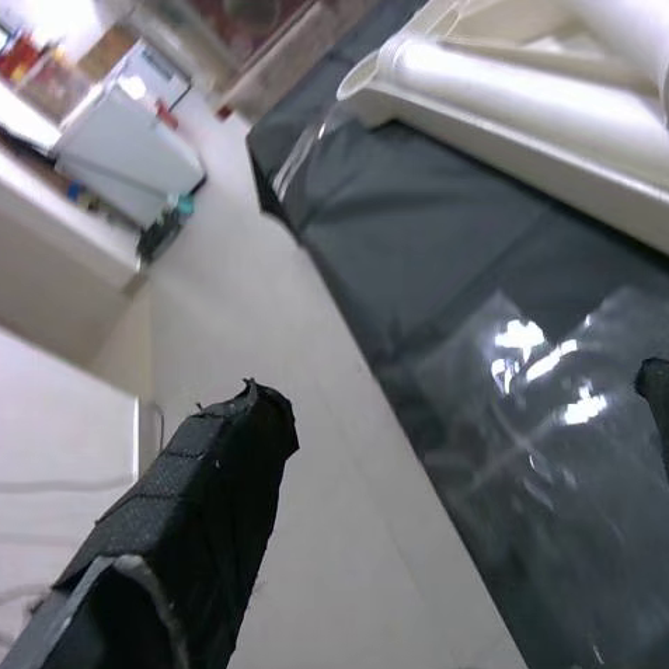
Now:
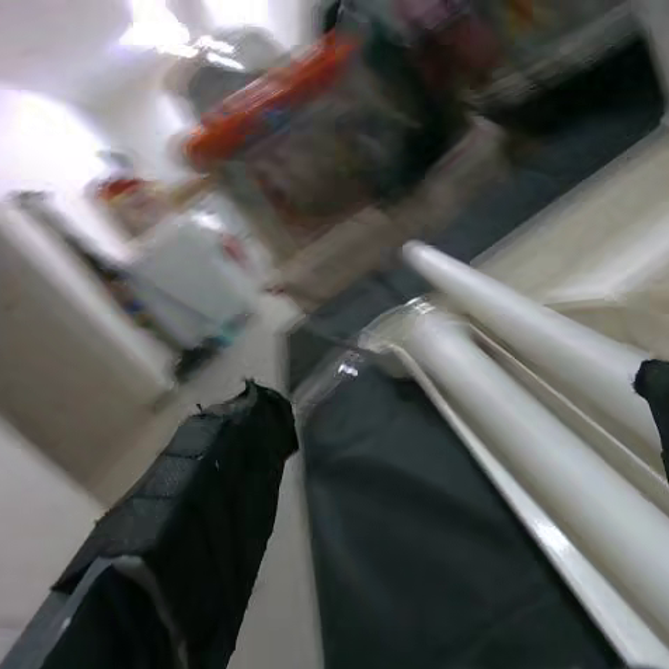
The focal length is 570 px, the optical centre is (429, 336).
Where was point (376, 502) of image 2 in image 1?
[376, 219]
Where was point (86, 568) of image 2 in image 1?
on the gripper
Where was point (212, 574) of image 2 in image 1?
on the gripper
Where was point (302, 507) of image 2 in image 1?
[305, 250]
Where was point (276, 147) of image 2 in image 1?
out of view
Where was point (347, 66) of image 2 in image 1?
out of view
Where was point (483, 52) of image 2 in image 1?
out of view
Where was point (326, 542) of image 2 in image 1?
[335, 263]
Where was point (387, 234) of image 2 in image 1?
[333, 30]
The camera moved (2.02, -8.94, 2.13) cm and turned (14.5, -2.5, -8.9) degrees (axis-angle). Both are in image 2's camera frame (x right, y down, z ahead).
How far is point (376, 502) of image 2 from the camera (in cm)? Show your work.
Match in image 1: (376, 219)
Lens distortion: small
Corrected for the turn = (376, 219) rotated by (-14.5, 2.5, 8.9) degrees = (409, 360)
Shift in y = 360 − 502 = -142 px
Pixels from centre = 360 − 336 = 24 px
Depth = (focal length × move down − pixels from centre × move ahead) ÷ shift = (570 × (-8.94) − 24 × 2.13) ÷ (-142) = (-5095.8 − 51.12) ÷ (-142) = -5146.92 ÷ (-142) = 36.2 cm
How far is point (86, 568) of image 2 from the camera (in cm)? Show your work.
Match in image 1: it moves with the camera, so can't triangulate
Depth by eye ≈ 6.0 cm
